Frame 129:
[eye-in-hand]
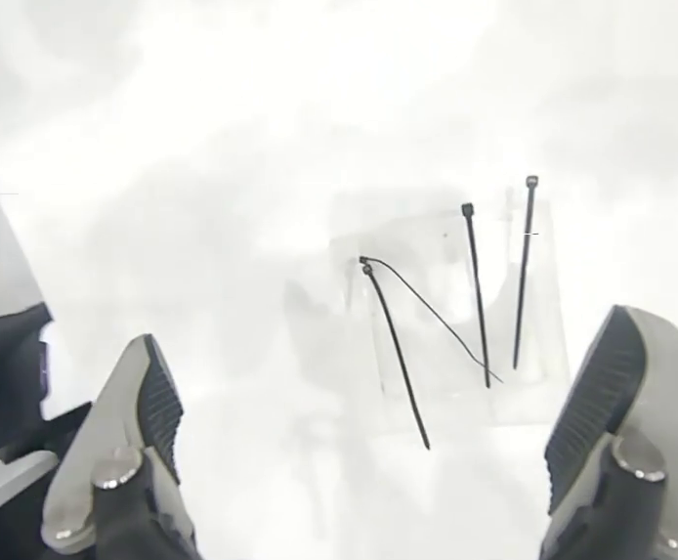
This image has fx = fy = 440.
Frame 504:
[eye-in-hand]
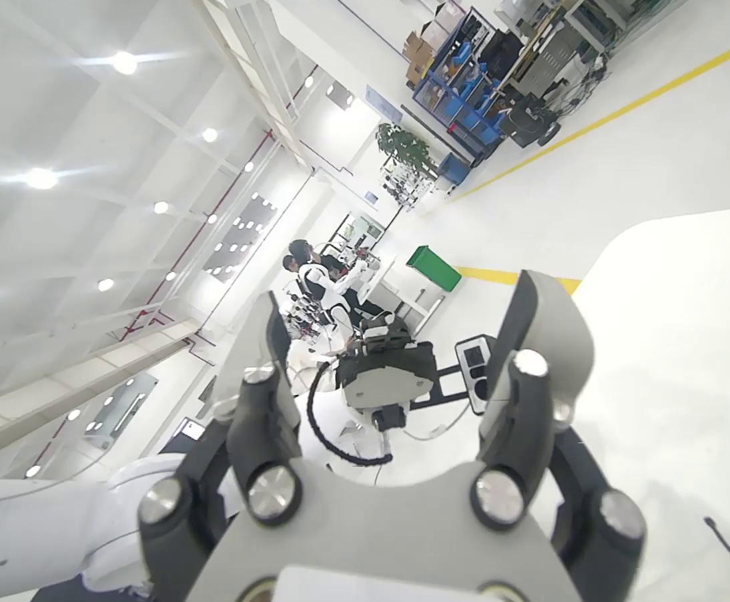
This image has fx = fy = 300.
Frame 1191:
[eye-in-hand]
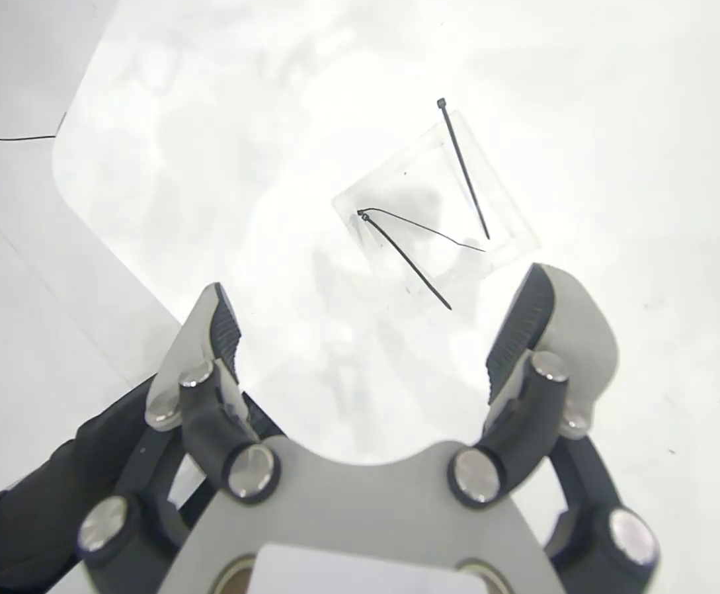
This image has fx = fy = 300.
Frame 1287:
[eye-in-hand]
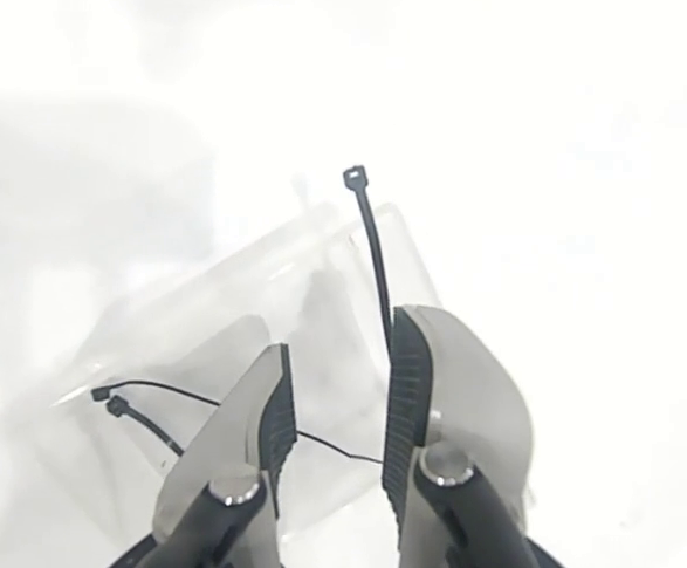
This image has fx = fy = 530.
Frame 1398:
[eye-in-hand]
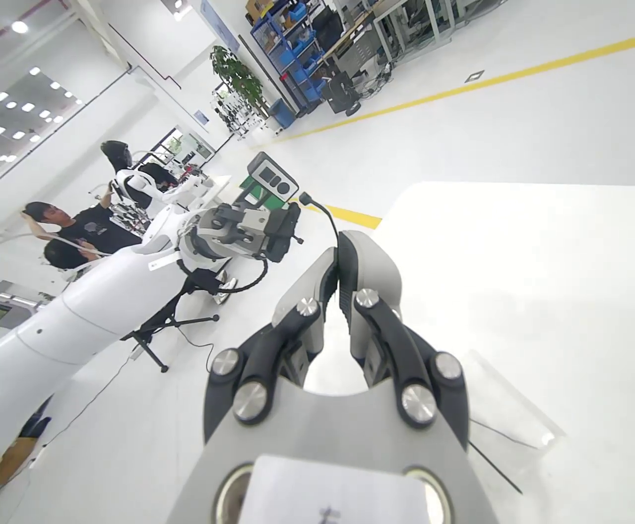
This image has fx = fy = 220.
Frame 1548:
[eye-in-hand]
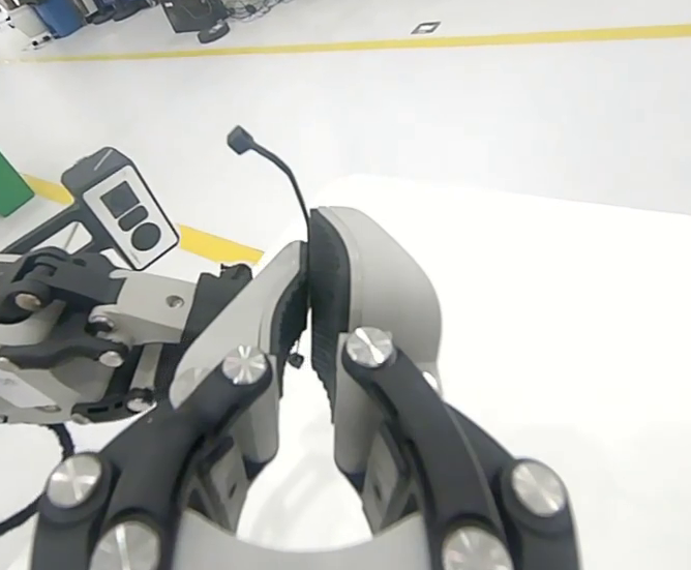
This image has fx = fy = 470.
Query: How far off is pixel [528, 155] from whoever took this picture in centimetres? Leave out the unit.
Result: 152.8
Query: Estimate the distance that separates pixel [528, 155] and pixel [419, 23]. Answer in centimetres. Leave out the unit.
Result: 134.9
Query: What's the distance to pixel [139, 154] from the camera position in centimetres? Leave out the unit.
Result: 226.8
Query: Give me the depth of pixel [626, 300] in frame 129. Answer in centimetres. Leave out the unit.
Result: 19.5
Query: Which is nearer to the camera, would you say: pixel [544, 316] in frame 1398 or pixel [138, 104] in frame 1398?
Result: pixel [544, 316] in frame 1398
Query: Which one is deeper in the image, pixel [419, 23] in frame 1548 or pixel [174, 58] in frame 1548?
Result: pixel [174, 58] in frame 1548
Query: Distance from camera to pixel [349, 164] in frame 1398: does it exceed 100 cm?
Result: yes
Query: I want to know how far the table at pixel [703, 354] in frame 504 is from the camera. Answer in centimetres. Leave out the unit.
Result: 25.8
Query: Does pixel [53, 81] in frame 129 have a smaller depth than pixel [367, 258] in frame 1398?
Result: no
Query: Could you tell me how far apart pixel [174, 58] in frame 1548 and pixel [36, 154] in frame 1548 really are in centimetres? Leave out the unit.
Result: 121.6
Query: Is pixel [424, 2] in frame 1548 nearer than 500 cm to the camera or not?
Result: yes
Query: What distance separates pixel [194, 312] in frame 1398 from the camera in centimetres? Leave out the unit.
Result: 245.1
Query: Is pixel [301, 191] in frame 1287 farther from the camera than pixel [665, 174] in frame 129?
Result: no
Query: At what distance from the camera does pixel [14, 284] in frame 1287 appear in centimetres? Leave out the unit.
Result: 13.7
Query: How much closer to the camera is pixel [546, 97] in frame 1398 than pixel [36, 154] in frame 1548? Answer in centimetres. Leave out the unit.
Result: 123.3
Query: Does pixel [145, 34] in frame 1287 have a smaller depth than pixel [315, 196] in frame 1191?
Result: yes
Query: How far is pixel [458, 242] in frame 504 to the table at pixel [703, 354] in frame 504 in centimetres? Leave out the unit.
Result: 345.0
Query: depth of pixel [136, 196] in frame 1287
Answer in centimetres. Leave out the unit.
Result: 14.2
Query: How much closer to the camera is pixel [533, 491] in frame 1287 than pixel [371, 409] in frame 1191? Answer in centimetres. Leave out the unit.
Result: 7.3
